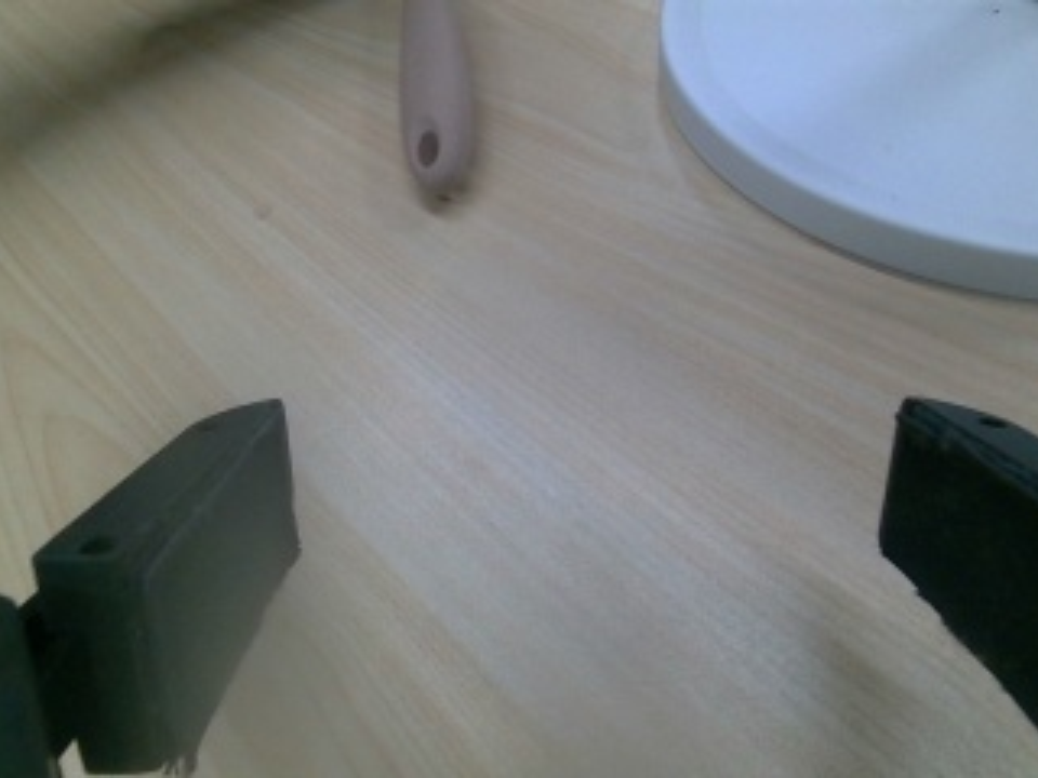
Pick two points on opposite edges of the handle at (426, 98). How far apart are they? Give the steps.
Physical size ~ 2.1 cm
Edges: (400, 100), (468, 95)
Size in pixels = sqrt((468 - 400)**2 + (100 - 95)**2) = 68 px
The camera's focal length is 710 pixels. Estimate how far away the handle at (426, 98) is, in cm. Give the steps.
Depth = focal length * physical size / size in pixels = 710 * 2.1 / 68 = 21.9 cm
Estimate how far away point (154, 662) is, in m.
0.062
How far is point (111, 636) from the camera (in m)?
0.060
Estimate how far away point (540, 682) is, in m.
0.122
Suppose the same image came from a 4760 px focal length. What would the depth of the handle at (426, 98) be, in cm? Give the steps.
Depth = focal length * physical size / size in pixels = 4760 * 2.1 / 68 = 147.0 cm
